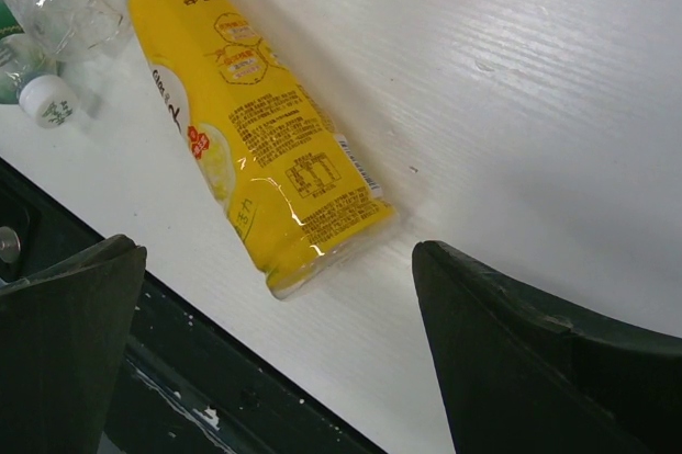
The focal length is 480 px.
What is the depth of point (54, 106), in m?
0.295
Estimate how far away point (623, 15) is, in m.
0.193
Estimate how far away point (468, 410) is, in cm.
10.6
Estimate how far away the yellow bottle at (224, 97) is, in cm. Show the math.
Actual size ≈ 5.5 cm
Edge pixels: (180, 129), (278, 60)
Size in the image = √((278 - 180)² + (129 - 60)²) = 120 px
Distance from the camera = focal length · actual size / size in the image = 480 · 5.5 / 120 = 22.0 cm
